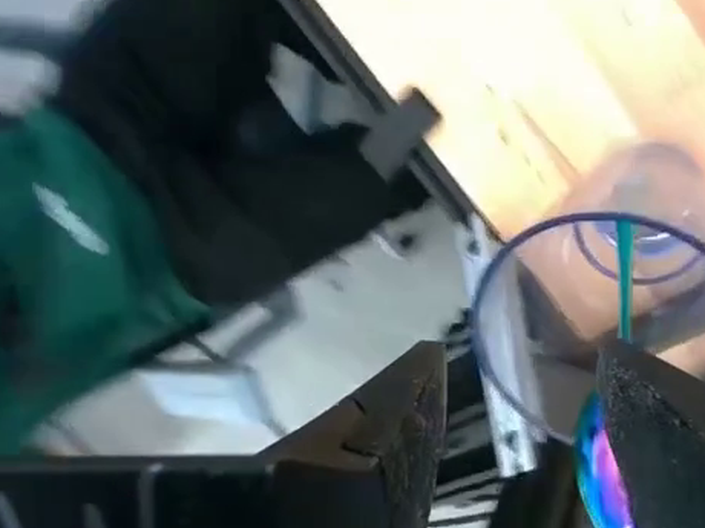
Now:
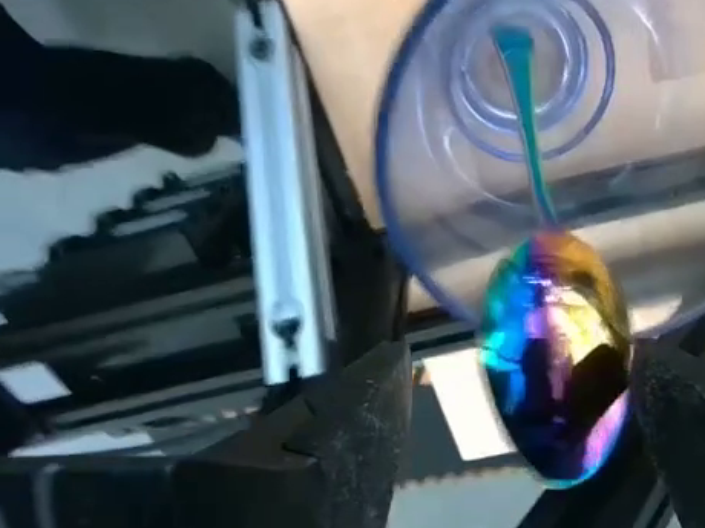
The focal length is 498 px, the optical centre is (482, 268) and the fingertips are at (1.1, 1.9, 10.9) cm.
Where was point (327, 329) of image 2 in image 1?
[536, 435]
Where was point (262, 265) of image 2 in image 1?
[492, 396]
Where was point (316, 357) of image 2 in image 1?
[528, 456]
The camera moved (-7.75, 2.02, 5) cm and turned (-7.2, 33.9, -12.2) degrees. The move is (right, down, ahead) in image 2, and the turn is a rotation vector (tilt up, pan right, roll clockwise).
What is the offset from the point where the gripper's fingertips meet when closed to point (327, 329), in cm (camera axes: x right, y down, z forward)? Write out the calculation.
Match in image 1: (536, 435)
Lens distortion: small
Without the rotation = (536, 435) rotated by (7.2, -33.9, 12.2) degrees = (190, 359)
Parallax in x = 190 - 327 = -137 px
Pixels from centre = 190 - 482 = -292 px
Depth = (focal length · move right - pixels from centre · move ahead) / parallax = (498 · (-7.75) - (-292) · 5) / (-137) = (-3859.5 - (-1460)) / (-137) = -2399.5 / (-137) = 17.5 cm
Right of the camera = (x - centre x) · depth / focal length = (327 - 482) · 17.5 / 498 = -5.4 cm
Down from the camera = (y - centre y) · depth / focal length = (329 - 268) · 17.5 / 498 = 2.1 cm
From the fingertips = (right, down, depth) - fingertips = (-5.4, 2.1, 17.5) - (1.1, 1.9, 10.9) = (-6.5, 0.2, 6.6) cm
Between the fingers? no
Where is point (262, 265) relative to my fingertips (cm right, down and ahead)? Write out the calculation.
Match in image 1: (492, 396)
Lens distortion: small
Without the rotation = (492, 396) rotated by (7.2, -33.9, 12.2) degrees = (140, 312)
Parallax in x = 140 - 262 = -122 px
Pixels from centre = 140 - 482 = -342 px
Depth = (focal length · move right - pixels from centre · move ahead) / parallax = (498 · (-7.75) - (-342) · 5) / (-122) = (-3859.5 - (-1710)) / (-122) = -2149.5 / (-122) = 17.6 cm
Right of the camera = (x - centre x) · depth / focal length = (262 - 482) · 17.6 / 498 = -7.8 cm
Down from the camera = (y - centre y) · depth / focal length = (265 - 268) · 17.6 / 498 = -0.1 cm
From the fingertips = (right, down, depth) - fingertips = (-7.8, -0.1, 17.6) - (1.1, 1.9, 10.9) = (-8.9, -2.0, 6.7) cm
Between the fingers? no
